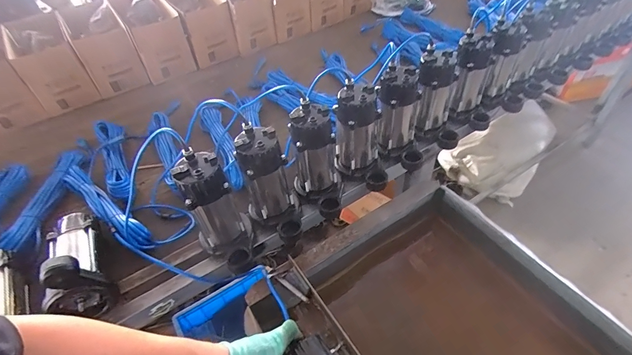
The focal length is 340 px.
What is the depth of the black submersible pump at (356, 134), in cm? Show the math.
Edge pixels: (349, 78), (362, 180)
Physical size ≈ 25.0 cm
Size in pixels = √((362 - 349)² + (180 - 78)²) = 103 px
Distance = focal length × physical size / size in pixels = 340 × 25.0 / 103 = 82.5 cm
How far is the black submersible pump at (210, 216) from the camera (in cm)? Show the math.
Edge pixels: (183, 149), (244, 271)
Physical size ≈ 28.0 cm
Size in pixels = √((244 - 183)² + (271 - 149)²) = 136 px
Distance = focal length × physical size / size in pixels = 340 × 28.0 / 136 = 70.0 cm
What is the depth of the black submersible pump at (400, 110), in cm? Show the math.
Edge pixels: (400, 64), (403, 167)
Physical size ≈ 26.4 cm
Size in pixels = √((403 - 400)² + (167 - 64)²) = 103 px
Distance = focal length × physical size / size in pixels = 340 × 26.4 / 103 = 87.1 cm
